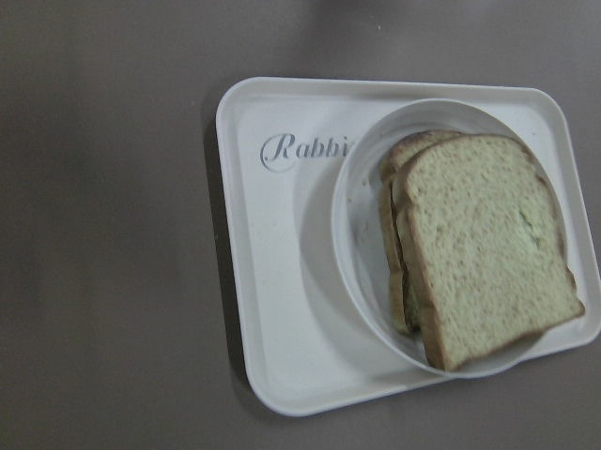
distance camera to the spot at pixel (92, 384): 24 cm
distance from the spot at pixel (353, 90) to the spot at pixel (84, 412): 27 cm
larger camera distance the spot at pixel (84, 412) or the spot at pixel (353, 90): The spot at pixel (353, 90)
viewer distance to the spot at pixel (349, 84): 32 cm
the spot at pixel (359, 208) depth estimate: 32 cm
distance from camera to the spot at pixel (413, 271): 28 cm
